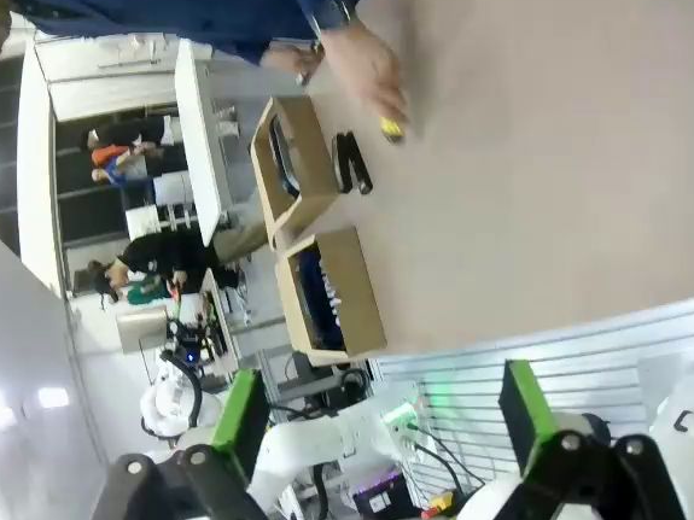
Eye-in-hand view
The distance from the camera to the spot at x=165, y=66 is 515 centimeters.
From the camera's viewpoint, the farther of the spot at x=692, y=171 and the spot at x=21, y=287 is the spot at x=21, y=287.
Along the camera's viewing axis, the spot at x=355, y=142 is 78 centimeters out.
Given the spot at x=66, y=182 and the spot at x=1, y=350, the farther one from the lens is the spot at x=66, y=182.
From the look of it, the spot at x=23, y=193 is 525 centimeters from the camera.
The 3D distance between the spot at x=355, y=142 and the spot at x=23, y=193 comes to 672 centimeters.
